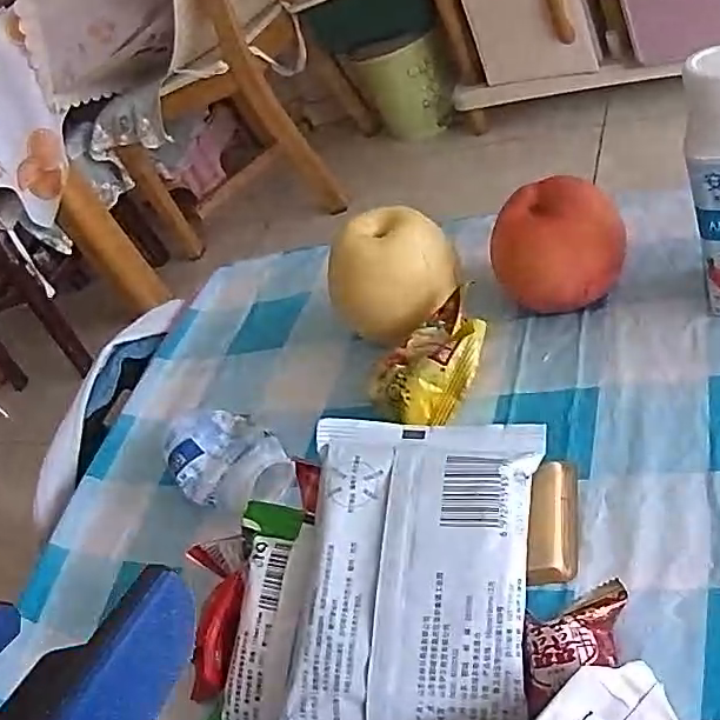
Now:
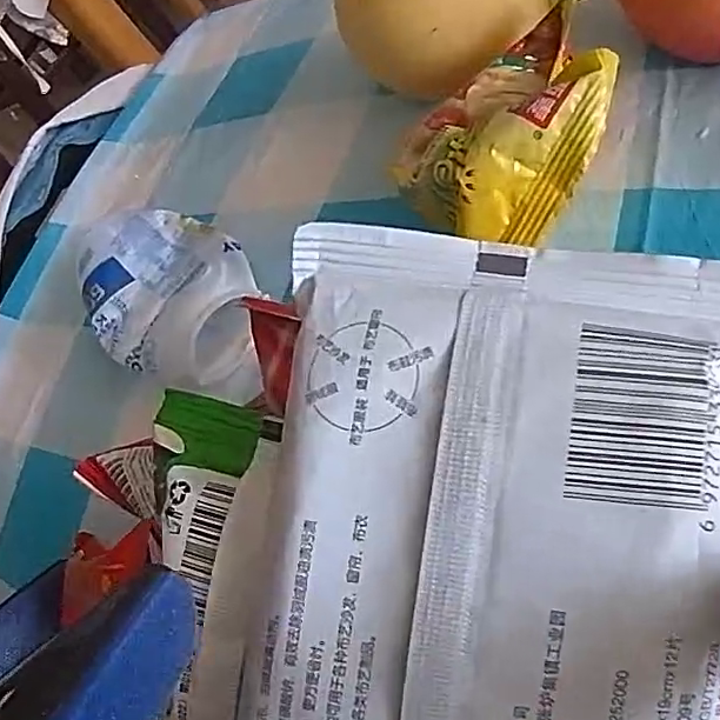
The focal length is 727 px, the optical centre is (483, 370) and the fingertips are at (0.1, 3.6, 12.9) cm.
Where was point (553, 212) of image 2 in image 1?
[453, 410]
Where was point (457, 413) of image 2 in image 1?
[394, 497]
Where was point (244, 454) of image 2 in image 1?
[294, 530]
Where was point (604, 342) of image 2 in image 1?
[456, 462]
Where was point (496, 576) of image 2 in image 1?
[413, 562]
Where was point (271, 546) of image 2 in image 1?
[311, 564]
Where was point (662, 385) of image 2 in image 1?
[482, 477]
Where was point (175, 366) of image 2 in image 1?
[241, 500]
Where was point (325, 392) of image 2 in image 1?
[336, 491]
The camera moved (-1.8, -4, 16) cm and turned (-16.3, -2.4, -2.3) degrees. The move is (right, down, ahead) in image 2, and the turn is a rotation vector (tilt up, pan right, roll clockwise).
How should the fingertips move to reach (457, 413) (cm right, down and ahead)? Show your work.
In image 1: (394, 497)
Lens distortion: small
With the camera's turn undone = (394, 497) rotated by (16.3, 2.4, 2.3) degrees = (425, 285)
Disparity in y = 285 - 413 = -128 px
Pixels from centre = 285 - 370 = -85 px
Depth = (focal length * move down - pixels from centre * move ahead) / disparity = (727 * (-4) - (-85) * 16) / (-128) = (-2908 - (-1360)) / (-128) = -1548 / (-128) = 12.1 cm
Right of the camera = (x - centre x) * depth / focal length = (457 - 483) * 12.1 / 727 = -0.4 cm
Down from the camera = (y - centre y) * depth / focal length = (413 - 370) * 12.1 / 727 = 0.7 cm
From the fingertips = (right, down, depth) - fingertips = (-0.4, 0.7, 12.1) - (0.1, 3.6, 12.9) = (-0.5, -2.9, -0.8) cm
Would the fingertips close on that exact spot? no
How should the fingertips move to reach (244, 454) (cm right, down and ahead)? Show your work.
In image 1: (294, 530)
Lens distortion: small
With the camera's turn undone = (294, 530) rotated by (16.3, 2.4, 2.3) degrees = (328, 313)
Disparity in y = 313 - 454 = -141 px
Pixels from centre = 313 - 370 = -57 px
Depth = (focal length * move down - pixels from centre * move ahead) / disparity = (727 * (-4) - (-57) * 16) / (-141) = (-2908 - (-912)) / (-141) = -1996 / (-141) = 14.2 cm
Right of the camera ~ -4.9 cm
Down from the camera ~ 1.7 cm
From the fingertips = (right, down, depth) - fingertips = (-4.9, 1.7, 14.2) - (0.1, 3.6, 12.9) = (-5.0, -1.9, 1.3) cm
Would the fingertips close on that exact spot? no
